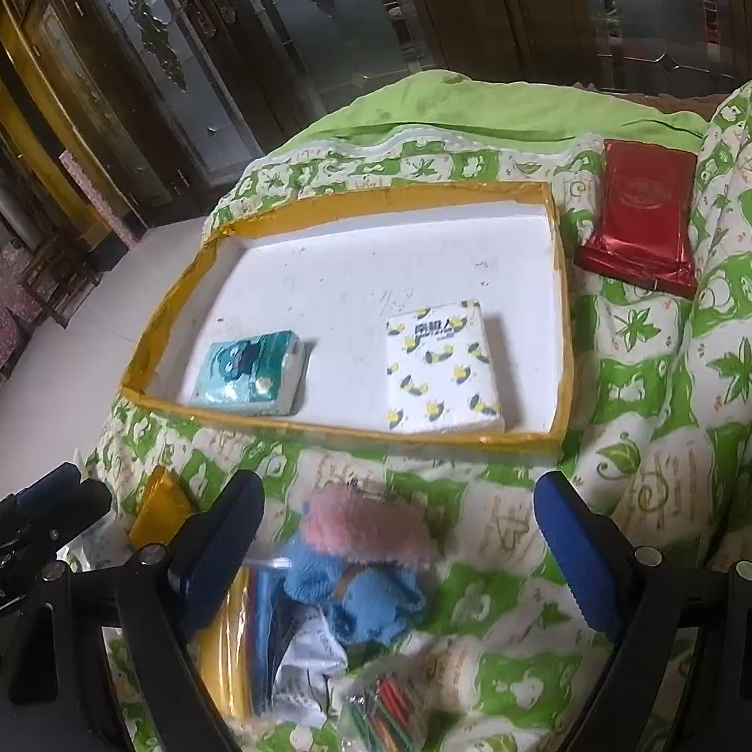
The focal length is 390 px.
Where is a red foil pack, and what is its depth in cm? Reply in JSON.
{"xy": [637, 243], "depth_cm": 19.6}
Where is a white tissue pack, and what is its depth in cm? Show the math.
Position in the image: (441, 380)
Endpoints: (387, 368), (491, 365)
Span in the image = √((491 - 387)² + (368 - 365)²) = 104 px
Physical span ≈ 5.3 cm
Depth = focal length · physical span / span in the image = 390 · 5.3 / 104 = 19.9 cm
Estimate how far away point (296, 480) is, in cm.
20.4
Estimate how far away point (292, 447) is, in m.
0.215
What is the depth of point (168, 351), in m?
0.279
